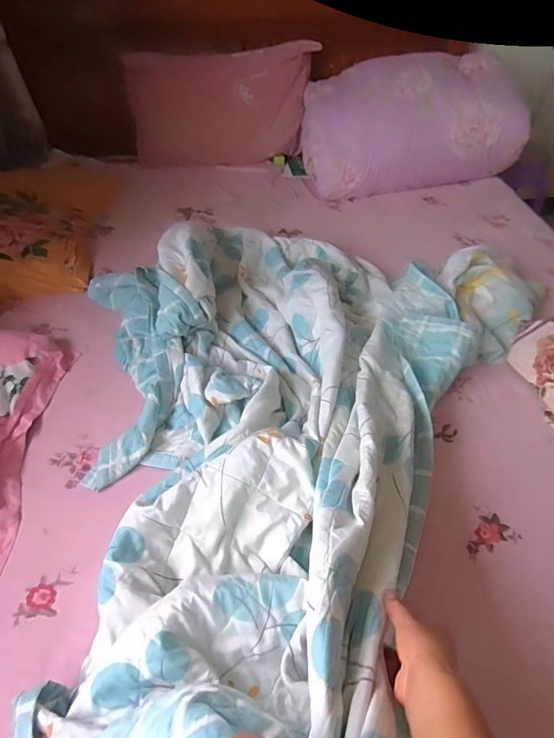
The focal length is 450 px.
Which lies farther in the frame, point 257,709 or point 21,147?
point 21,147

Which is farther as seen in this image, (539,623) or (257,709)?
(539,623)

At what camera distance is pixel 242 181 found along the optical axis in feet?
5.32

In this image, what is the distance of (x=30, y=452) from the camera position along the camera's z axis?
33.78 inches

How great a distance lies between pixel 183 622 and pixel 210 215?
119.2 cm

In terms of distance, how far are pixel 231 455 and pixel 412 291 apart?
0.59 metres

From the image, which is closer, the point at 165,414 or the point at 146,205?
the point at 165,414

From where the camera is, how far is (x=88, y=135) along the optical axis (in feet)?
6.14

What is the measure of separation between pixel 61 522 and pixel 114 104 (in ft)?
6.01

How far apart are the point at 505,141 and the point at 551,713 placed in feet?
4.76

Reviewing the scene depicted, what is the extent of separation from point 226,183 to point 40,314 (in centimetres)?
83.7

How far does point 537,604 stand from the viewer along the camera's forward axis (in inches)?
27.24

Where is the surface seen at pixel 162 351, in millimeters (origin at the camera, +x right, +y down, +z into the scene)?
(-239, -37, 938)

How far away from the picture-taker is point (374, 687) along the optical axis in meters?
0.40

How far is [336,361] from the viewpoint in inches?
34.95

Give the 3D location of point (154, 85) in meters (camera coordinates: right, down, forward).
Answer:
(-0.423, -0.981, 1.552)

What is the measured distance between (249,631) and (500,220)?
134.0cm

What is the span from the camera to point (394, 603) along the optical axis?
474mm

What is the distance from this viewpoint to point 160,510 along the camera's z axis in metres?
0.69

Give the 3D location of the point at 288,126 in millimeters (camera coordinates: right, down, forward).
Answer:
(44, -887, 1638)

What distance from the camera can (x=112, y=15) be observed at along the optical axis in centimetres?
175.8

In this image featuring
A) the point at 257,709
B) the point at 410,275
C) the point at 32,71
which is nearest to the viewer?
the point at 257,709

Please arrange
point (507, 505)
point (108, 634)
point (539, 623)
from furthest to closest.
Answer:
point (507, 505), point (539, 623), point (108, 634)
